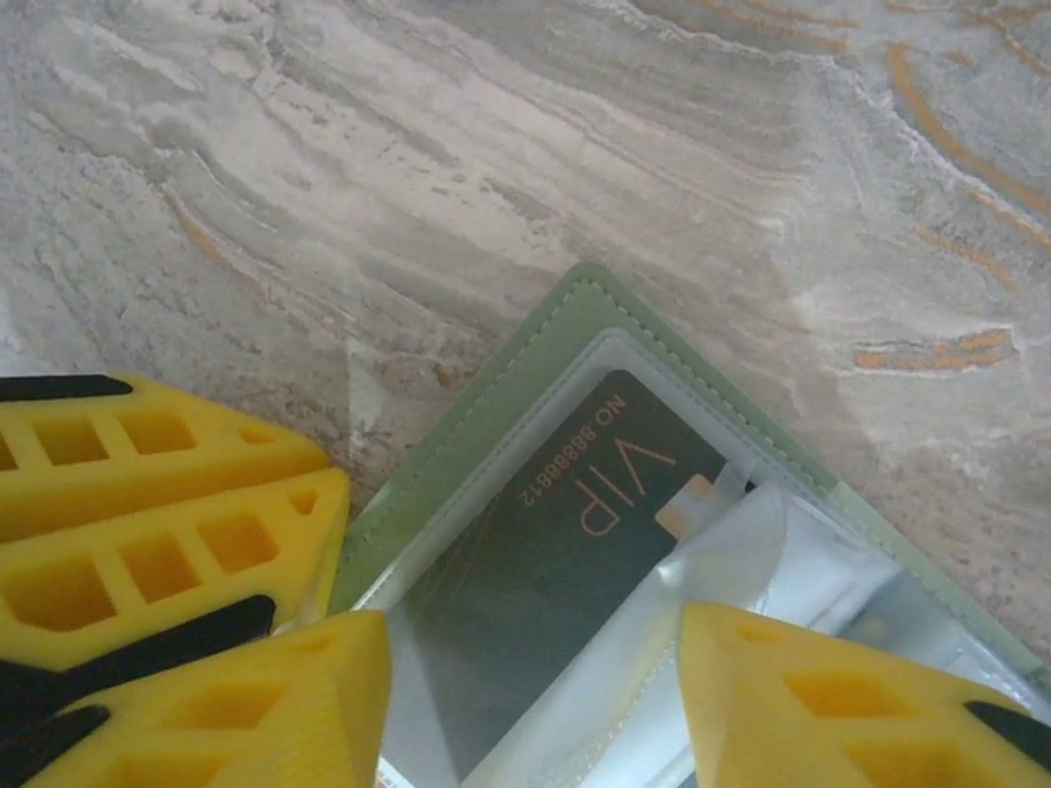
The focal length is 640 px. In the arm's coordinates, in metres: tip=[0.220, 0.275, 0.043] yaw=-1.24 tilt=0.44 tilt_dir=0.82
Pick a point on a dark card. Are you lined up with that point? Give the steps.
Dark card: pixel (542, 567)
Where the gripper would land: (559, 586)
Offset right in the image ~ -0.003 m
Offset up in the image ~ 0.003 m
Image right, in the arm's axes = (cos(yaw), sin(yaw)) = (cos(-1.24), sin(-1.24)) = (0.325, -0.946)
Image up, in the arm's axes = (-sin(yaw), cos(yaw)) = (0.946, 0.325)
Move = offset right * image right + offset up * image up = -0.003 * (0.325, -0.946) + 0.003 * (0.946, 0.325) = (0.002, 0.004) m
New position = tip + move = (0.220, 0.275) + (0.002, 0.004) = (0.222, 0.279) m
Length of the move = sqrt(0.002**2 + 0.004**2) = 0.004 m
Lined up (within 0.02 m)? 0.004 < 0.02, so yes
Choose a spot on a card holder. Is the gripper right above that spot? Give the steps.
Card holder: pixel (743, 524)
Where the gripper would land: (559, 586)
Offset right in the image ~ 0.030 m
Offset up in the image ~ 0.014 m
Image right, in the arm's axes = (cos(yaw), sin(yaw)) = (cos(-1.24), sin(-1.24)) = (0.325, -0.946)
Image up, in the arm's axes = (-sin(yaw), cos(yaw)) = (0.946, 0.325)
Move = offset right * image right + offset up * image up = 0.030 * (0.325, -0.946) + 0.014 * (0.946, 0.325) = (0.023, -0.024) m
New position = tip + move = (0.220, 0.275) + (0.023, -0.024) = (0.243, 0.251) m
Length of the move = sqrt(0.023**2 + (-0.024)**2) = 0.033 m
Lined up (within 0.02 m)? 0.033 >= 0.02, so no
